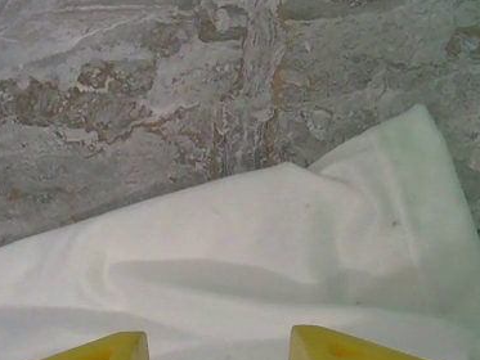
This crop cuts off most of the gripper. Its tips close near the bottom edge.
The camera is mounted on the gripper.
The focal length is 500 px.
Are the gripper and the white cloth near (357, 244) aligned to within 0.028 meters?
No

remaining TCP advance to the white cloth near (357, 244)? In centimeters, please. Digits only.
9.3

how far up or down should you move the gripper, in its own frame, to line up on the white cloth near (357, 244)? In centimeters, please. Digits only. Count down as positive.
4.0

